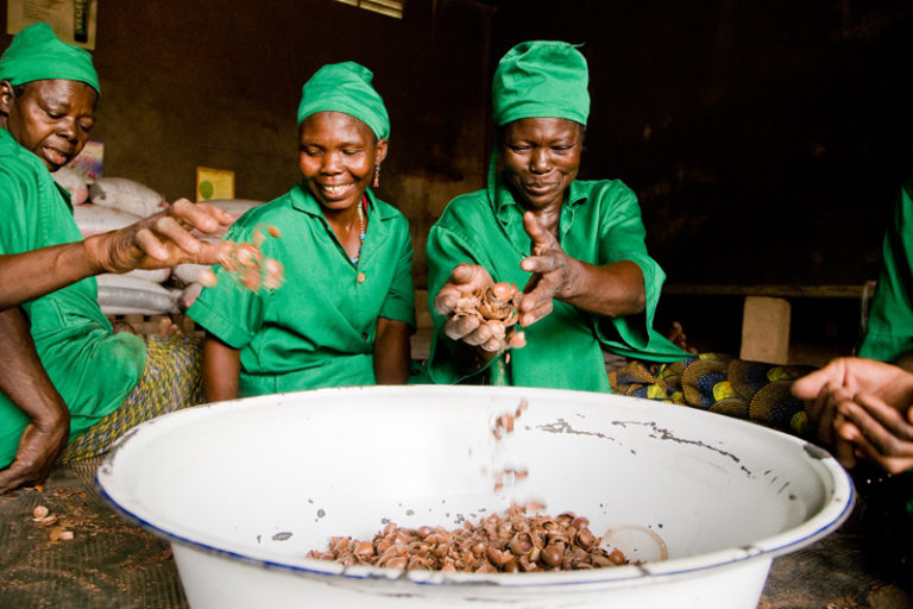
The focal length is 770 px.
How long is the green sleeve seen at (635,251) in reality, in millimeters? 414 millimeters, roughly.
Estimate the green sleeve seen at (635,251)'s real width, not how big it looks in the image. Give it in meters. 0.197 meters, roughly.
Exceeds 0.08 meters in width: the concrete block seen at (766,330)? Yep.
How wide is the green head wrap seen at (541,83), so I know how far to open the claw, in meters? 0.178 meters wide.
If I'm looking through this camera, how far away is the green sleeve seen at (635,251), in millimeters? Around 1789 millimeters.
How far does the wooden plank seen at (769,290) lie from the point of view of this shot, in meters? I'd estimate 2.769 meters.
